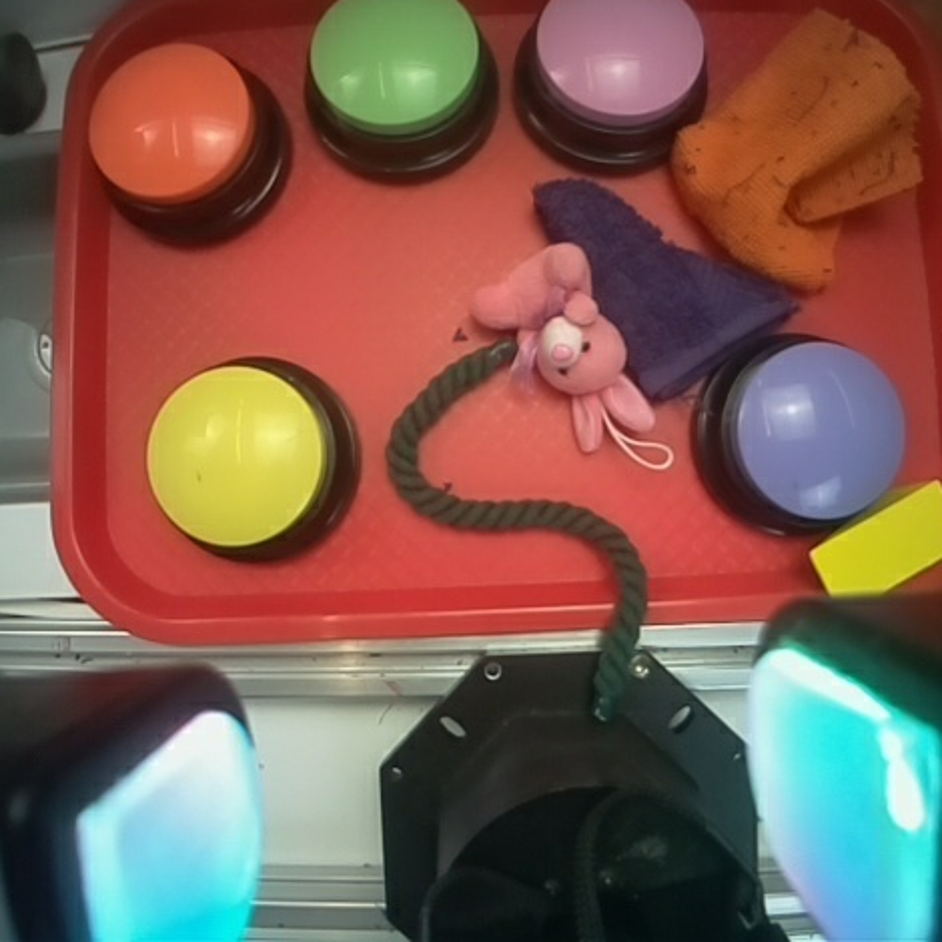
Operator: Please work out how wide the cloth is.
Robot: approx. 3.8 in
